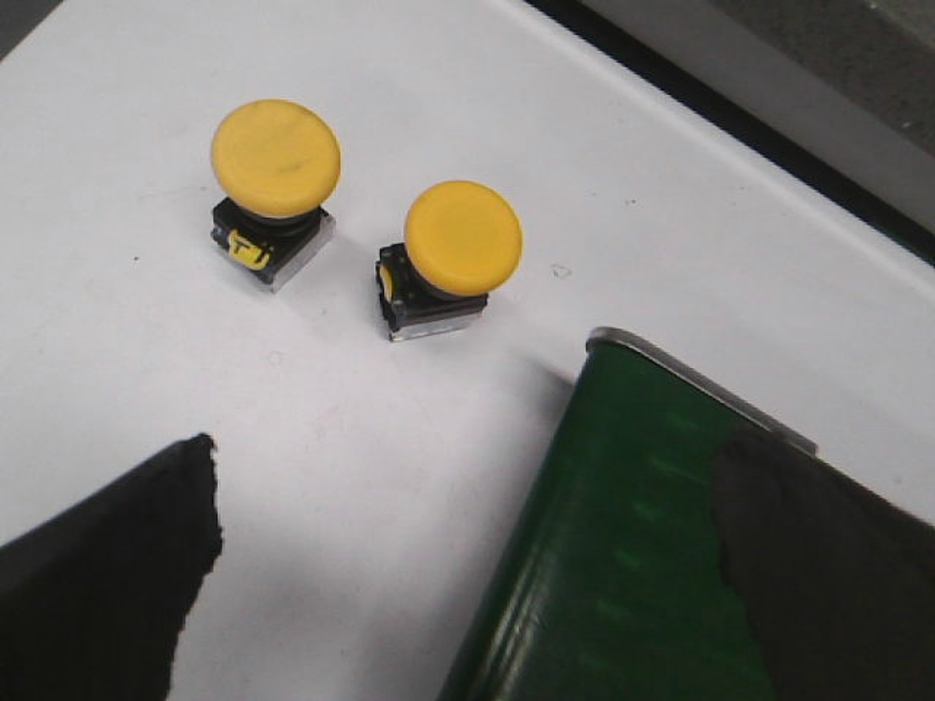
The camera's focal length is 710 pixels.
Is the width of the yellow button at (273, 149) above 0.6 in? Yep.
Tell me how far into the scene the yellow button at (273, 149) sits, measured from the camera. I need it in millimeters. Approx. 216 mm.
